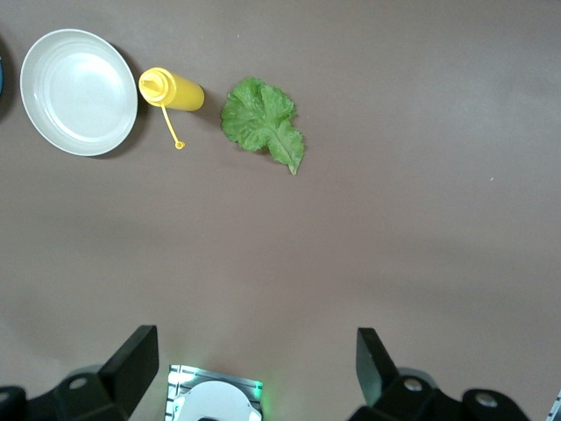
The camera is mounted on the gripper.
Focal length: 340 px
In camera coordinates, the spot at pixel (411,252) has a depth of 24.0 in.
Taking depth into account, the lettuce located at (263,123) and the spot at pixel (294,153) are 2.8 in apart.
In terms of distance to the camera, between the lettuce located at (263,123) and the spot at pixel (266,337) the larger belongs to the spot at pixel (266,337).
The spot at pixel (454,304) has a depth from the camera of 24.8 in.
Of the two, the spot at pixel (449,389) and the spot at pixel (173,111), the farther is the spot at pixel (449,389).
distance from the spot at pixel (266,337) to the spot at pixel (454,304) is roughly 14.4 in
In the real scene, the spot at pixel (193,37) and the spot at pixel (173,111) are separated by 4.9 in, point to point.
